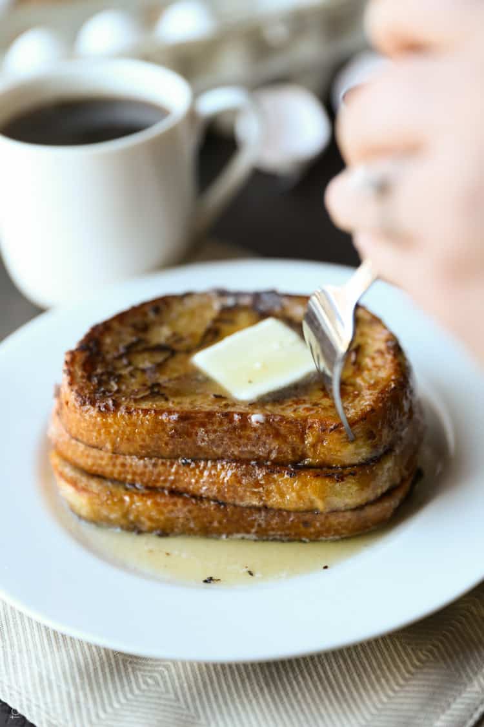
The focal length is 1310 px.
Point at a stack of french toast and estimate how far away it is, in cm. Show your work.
Location: (221, 439)
Opposite edges: (53, 413), (419, 445)
Apparent size = √((419 - 53)² + (445 - 413)²) = 367 px
Actual size ≈ 12.0 cm
Distance from the camera = focal length × actual size / apparent size = 1310 × 12.0 / 367 = 42.8 cm
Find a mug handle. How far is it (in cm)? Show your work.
Location: (238, 160)
Opposite edges: (202, 232), (237, 86)
Apparent size = √((237 - 202)² + (232 - 86)²) = 150 px
Actual size ≈ 6.7 cm
Distance from the camera = focal length × actual size / apparent size = 1310 × 6.7 / 150 = 58.5 cm
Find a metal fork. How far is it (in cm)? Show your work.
Location: (334, 330)
Opposite edges: (349, 439), (365, 260)
Apparent size = √((365 - 349)² + (439 - 260)²) = 180 px
Actual size ≈ 5.7 cm
Distance from the camera = focal length × actual size / apparent size = 1310 × 5.7 / 180 = 41.5 cm
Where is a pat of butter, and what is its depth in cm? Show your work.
Location: (257, 360)
Opposite edges: (196, 366), (309, 353)
Apparent size = √((309 - 196)² + (366 - 353)²) = 114 px
Actual size ≈ 3.9 cm
Distance from the camera = focal length × actual size / apparent size = 1310 × 3.9 / 114 = 44.8 cm
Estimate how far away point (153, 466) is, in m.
0.431
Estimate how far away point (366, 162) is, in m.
0.338
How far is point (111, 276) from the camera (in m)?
0.548
